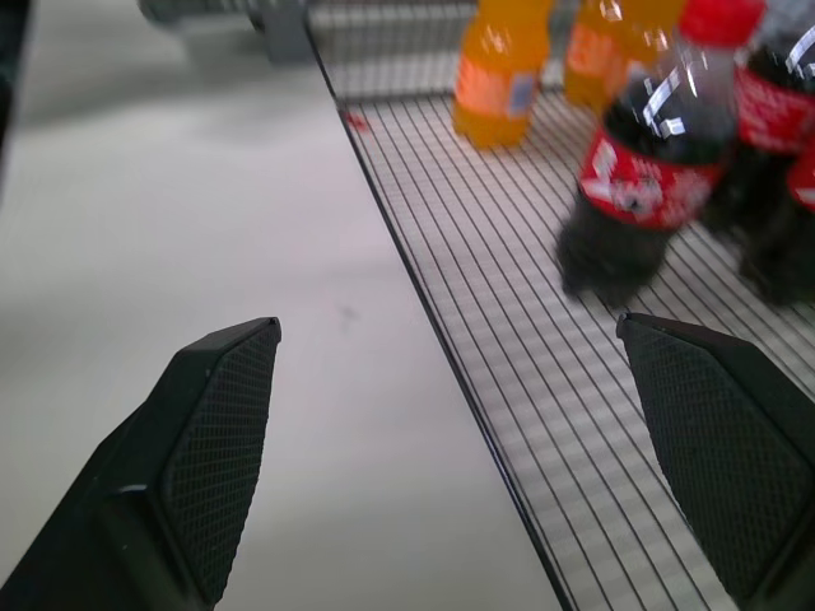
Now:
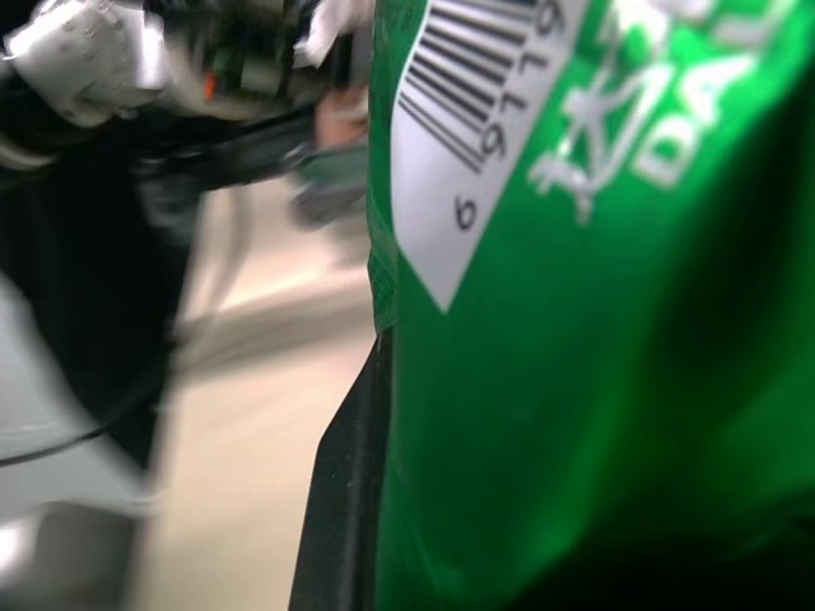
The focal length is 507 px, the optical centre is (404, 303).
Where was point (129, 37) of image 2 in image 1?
out of view
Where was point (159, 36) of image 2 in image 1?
out of view
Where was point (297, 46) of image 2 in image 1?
out of view
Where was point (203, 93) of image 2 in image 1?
out of view
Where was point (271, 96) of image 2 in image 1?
out of view
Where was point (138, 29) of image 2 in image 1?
out of view
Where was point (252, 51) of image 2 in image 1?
out of view
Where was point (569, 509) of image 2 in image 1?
out of view
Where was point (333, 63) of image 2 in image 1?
out of view
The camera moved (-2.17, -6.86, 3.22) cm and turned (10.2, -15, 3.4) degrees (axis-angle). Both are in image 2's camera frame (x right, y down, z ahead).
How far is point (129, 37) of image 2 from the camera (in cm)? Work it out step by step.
In image 1: out of view, so can't triangulate
Depth by eye ≈ 26.7 cm
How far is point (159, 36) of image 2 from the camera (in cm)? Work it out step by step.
In image 1: out of view, so can't triangulate
Depth by eye ≈ 26.0 cm
